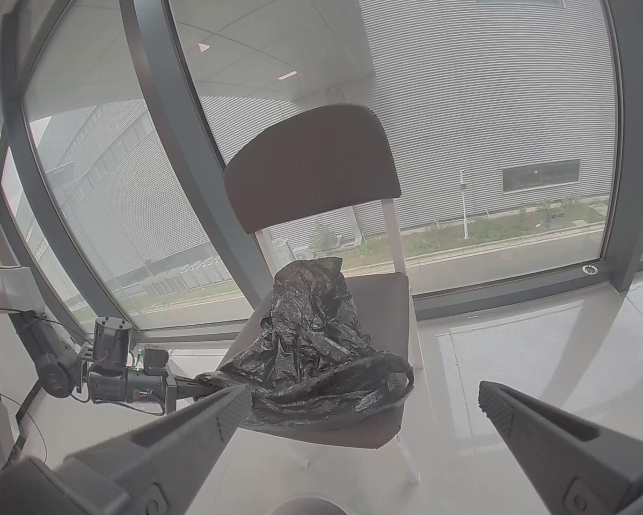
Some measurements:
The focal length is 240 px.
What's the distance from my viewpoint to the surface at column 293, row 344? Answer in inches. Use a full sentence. The depth of the surface at column 293, row 344 is 14.3 in.
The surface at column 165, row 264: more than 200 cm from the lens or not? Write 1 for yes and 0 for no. 0
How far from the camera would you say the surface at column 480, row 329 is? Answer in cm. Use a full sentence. The range from the camera to the surface at column 480, row 329 is 65.7 cm.
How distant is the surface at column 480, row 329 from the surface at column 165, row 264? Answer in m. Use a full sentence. The Euclidean distance from the surface at column 165, row 264 to the surface at column 480, row 329 measures 1.363 m.
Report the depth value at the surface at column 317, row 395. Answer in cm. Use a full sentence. In this image, the depth of the surface at column 317, row 395 is roughly 28.9 cm.
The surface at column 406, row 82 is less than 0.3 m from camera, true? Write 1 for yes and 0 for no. 0
